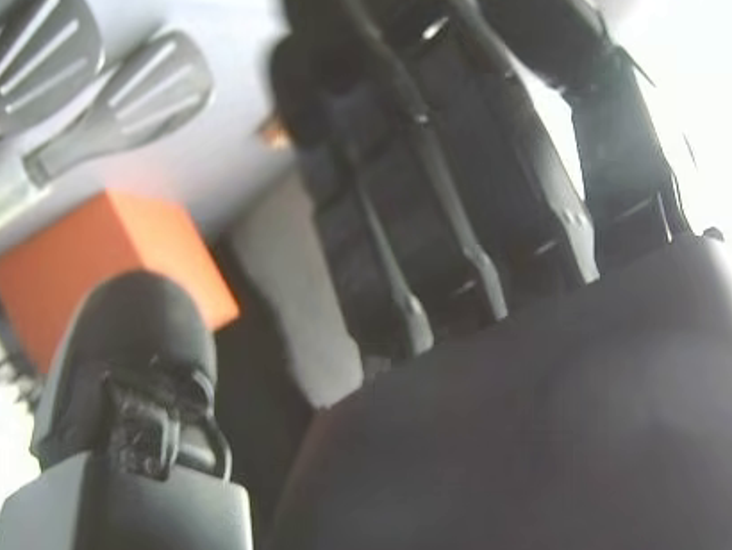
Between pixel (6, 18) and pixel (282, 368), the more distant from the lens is pixel (282, 368).
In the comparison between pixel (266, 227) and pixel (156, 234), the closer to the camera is pixel (156, 234).
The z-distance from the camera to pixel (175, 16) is 27.8 cm.
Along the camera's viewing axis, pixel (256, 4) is 30.0 cm out.
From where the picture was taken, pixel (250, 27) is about 31.5 cm away.
